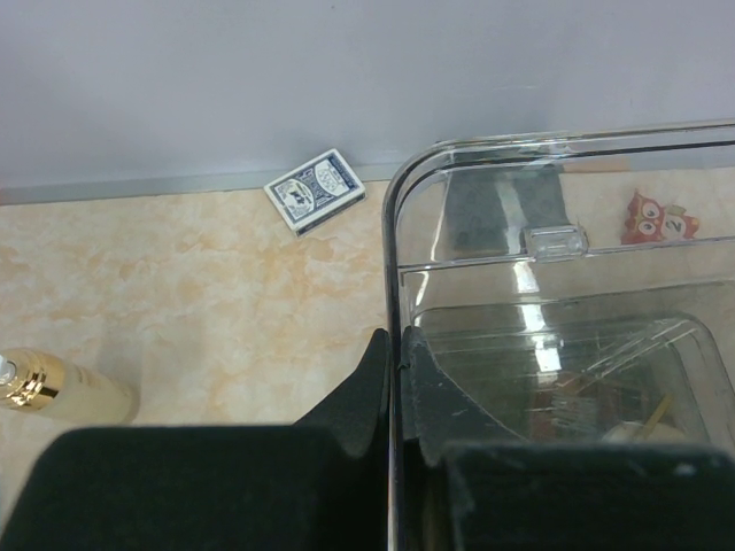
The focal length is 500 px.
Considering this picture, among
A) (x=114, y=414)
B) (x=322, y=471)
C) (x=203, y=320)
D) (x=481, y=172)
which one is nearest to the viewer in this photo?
(x=322, y=471)

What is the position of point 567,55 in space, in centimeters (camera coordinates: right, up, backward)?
(18.6, 20.4, -44.5)

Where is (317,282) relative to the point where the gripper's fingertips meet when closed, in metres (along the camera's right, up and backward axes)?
(-0.060, 0.012, -0.361)

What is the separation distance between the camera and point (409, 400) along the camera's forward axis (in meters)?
0.091

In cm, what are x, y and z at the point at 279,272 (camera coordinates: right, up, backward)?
(-8.9, 0.3, -51.7)

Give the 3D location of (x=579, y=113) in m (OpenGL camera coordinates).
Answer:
(0.227, 0.174, -0.515)

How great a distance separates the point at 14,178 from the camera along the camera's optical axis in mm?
583

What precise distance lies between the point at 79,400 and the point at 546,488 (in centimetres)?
43.8

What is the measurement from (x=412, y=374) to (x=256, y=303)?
0.420 metres

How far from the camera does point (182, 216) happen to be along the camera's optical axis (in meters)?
0.552

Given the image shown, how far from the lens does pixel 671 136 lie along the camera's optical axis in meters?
0.166

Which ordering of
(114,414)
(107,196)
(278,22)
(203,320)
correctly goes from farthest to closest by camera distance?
1. (107,196)
2. (203,320)
3. (114,414)
4. (278,22)

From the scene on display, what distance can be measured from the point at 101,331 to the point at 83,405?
125 mm

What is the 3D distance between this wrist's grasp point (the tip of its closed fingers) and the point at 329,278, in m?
0.366

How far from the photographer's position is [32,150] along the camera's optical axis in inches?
21.44

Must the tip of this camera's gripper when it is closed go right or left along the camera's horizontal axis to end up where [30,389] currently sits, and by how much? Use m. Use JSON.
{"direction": "left", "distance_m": 0.240}

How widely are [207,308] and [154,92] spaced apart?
21.0 cm

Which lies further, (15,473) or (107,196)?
(107,196)

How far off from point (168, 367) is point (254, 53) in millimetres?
301

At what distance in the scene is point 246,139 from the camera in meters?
0.540

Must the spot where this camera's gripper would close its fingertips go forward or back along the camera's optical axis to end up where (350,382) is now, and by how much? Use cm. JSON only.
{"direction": "back", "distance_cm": 4.8}

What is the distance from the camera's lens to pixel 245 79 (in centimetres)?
46.4

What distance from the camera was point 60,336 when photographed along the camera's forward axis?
1.661 ft

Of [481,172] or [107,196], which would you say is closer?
[481,172]

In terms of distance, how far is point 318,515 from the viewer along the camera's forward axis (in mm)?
32

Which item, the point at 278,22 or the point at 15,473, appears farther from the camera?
the point at 15,473

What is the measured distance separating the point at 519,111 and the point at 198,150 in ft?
1.145
